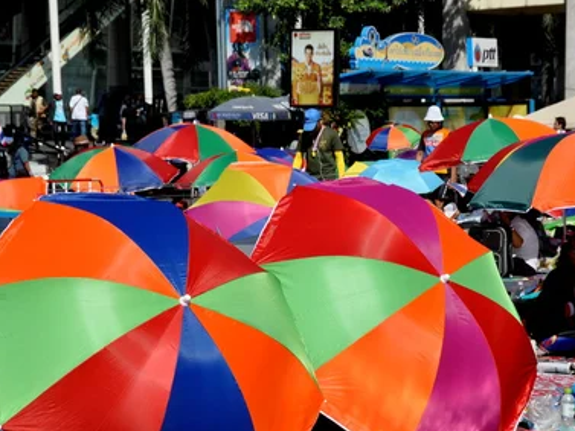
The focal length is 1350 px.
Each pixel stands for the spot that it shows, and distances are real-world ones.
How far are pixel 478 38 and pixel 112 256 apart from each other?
2883 centimetres

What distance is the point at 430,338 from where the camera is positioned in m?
8.22

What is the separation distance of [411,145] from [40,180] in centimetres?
1293

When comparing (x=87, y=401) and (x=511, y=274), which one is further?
(x=511, y=274)

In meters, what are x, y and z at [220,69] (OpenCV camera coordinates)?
(-2.05, -4.47, 41.40)

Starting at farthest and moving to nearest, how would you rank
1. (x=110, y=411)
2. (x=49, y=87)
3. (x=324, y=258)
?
(x=49, y=87), (x=324, y=258), (x=110, y=411)

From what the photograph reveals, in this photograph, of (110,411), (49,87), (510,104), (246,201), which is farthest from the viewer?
(49,87)

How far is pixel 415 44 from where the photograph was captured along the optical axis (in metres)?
32.8

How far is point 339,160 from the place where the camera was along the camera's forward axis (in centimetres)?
1807

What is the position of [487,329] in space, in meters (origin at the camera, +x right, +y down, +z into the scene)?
(1.26, 0.72, 8.46)

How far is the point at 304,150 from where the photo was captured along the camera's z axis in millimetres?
18409

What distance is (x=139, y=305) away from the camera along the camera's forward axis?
24.0 feet

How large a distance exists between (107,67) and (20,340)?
37789 mm

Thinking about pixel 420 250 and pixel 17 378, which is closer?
pixel 17 378

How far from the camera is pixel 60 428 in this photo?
7.04 meters

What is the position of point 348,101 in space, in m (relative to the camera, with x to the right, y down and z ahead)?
(1.38, -2.59, 30.62)

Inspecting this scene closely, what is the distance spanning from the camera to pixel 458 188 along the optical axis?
19.6m

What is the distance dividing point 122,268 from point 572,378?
4.77m

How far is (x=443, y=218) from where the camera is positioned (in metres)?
9.09

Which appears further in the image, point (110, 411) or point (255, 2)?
point (255, 2)

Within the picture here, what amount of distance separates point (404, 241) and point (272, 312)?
1337mm

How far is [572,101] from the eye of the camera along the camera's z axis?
78.5ft

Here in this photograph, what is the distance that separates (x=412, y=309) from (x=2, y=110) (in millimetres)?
32653
